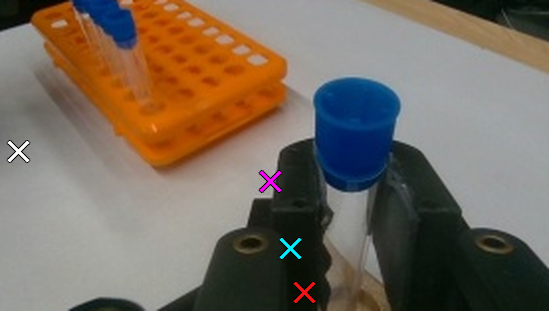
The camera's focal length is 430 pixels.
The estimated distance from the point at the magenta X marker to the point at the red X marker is 221 mm.
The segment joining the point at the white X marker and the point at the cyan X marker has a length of 338 mm.
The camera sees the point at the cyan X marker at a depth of 77 mm.
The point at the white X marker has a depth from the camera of 347 mm.
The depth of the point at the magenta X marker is 301 mm.
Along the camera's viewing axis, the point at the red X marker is 80 mm out.
